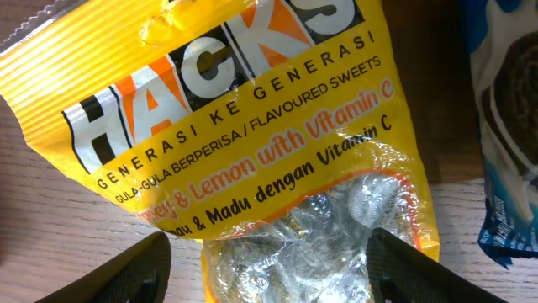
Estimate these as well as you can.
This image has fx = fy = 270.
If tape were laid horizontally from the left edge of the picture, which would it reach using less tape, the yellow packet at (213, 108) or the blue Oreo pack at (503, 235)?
the yellow packet
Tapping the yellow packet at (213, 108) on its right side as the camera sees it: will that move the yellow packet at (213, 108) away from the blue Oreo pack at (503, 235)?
yes
